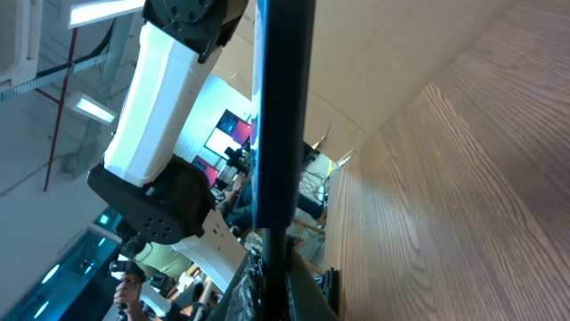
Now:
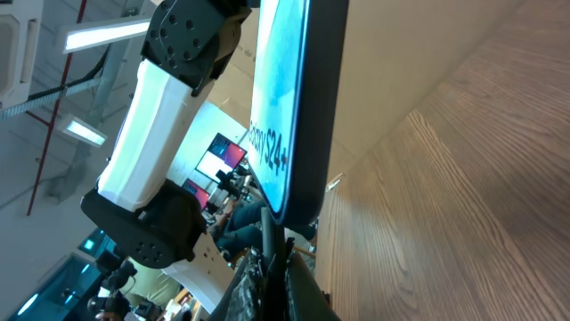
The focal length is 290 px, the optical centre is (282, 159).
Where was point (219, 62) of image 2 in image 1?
[227, 26]
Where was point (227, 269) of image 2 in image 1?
[237, 245]
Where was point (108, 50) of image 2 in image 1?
[113, 25]
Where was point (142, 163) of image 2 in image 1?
[146, 138]
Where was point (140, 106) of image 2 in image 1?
[141, 77]
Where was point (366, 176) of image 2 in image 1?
[378, 152]
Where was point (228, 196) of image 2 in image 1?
[237, 173]
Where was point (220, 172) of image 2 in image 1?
[229, 149]
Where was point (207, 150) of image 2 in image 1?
[216, 127]
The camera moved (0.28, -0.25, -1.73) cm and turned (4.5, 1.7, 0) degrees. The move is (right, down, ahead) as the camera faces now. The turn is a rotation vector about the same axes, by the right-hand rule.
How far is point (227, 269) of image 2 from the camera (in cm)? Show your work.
Match in image 1: (237, 245)
Lens distortion: small
With the camera's turn undone = (237, 245) rotated by (-4.5, -1.7, 0) degrees = (227, 271)
Disparity in y = 271 - 269 = 2 px, too small to triangulate
Estimated depth: about 42.6 cm
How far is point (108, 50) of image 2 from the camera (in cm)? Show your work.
Match in image 1: (113, 25)
Lens distortion: small
With the camera's turn undone = (113, 25) rotated by (-4.5, -1.7, 0) degrees = (107, 50)
Disparity in x = 107 - 108 = -1 px, too small to triangulate
Estimated depth: about 355.0 cm
